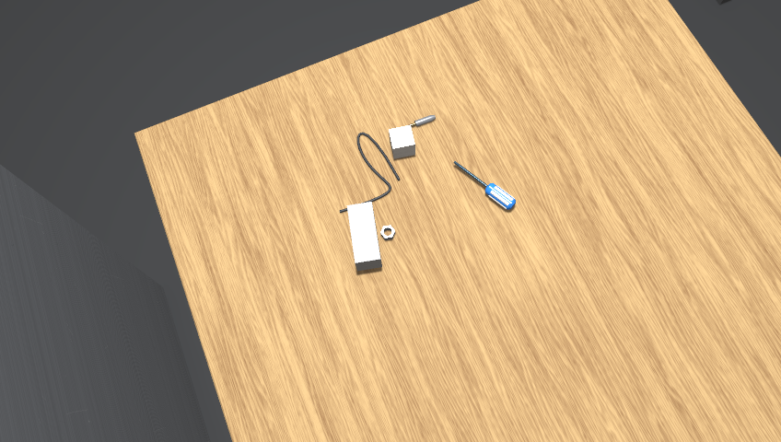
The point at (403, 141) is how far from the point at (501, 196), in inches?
7 inches.
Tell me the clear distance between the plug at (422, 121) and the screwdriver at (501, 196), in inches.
3 inches.
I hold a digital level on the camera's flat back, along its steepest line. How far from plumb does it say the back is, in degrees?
69 degrees.
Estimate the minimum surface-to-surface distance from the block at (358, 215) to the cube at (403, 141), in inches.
4 inches.
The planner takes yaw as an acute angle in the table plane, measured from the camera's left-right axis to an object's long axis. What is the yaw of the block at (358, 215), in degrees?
81 degrees.
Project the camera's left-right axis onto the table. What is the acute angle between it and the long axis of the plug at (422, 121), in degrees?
21 degrees.
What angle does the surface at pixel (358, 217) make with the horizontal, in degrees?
0 degrees.
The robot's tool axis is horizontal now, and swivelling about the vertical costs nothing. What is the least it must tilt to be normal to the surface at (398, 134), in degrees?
90 degrees.
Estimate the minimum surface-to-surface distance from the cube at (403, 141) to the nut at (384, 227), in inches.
5 inches.
